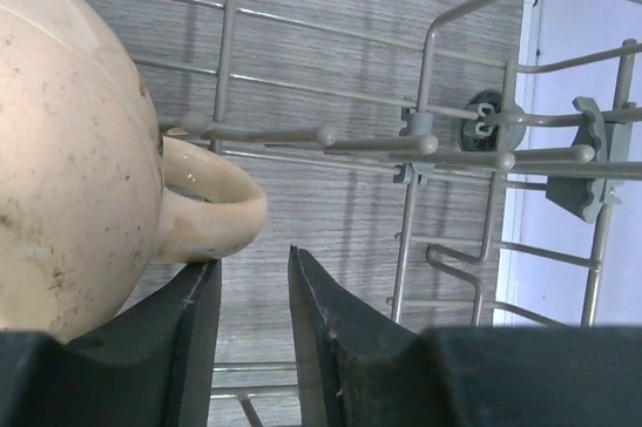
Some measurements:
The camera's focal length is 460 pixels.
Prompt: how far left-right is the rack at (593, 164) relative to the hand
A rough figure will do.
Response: 12 centimetres to the right

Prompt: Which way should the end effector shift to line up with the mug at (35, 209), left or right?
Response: Left

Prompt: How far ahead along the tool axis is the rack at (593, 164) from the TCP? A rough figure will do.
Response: 4 centimetres

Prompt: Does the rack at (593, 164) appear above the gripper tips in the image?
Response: Yes

